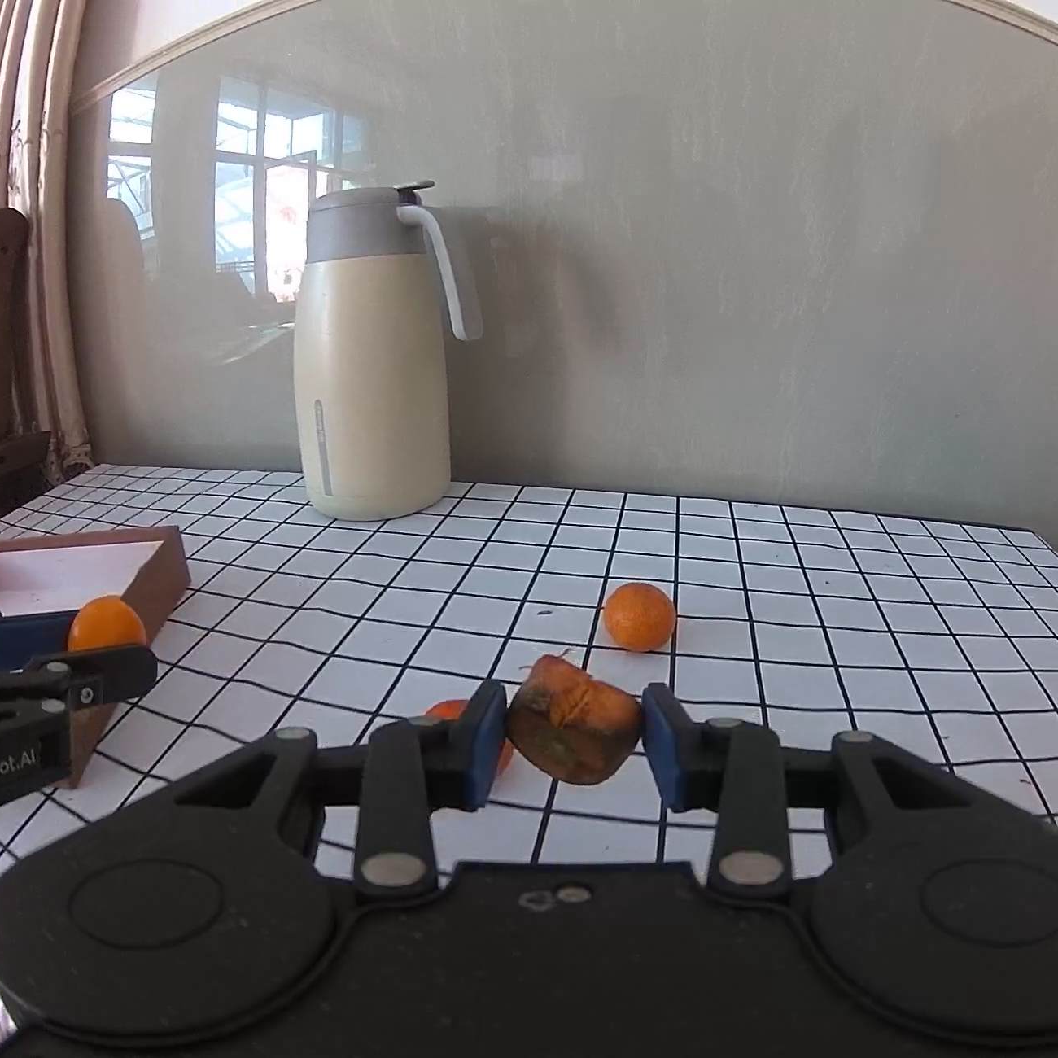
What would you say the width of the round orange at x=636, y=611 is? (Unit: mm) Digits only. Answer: 40
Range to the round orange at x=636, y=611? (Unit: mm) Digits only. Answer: 328
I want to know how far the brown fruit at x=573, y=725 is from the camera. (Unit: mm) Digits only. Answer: 128
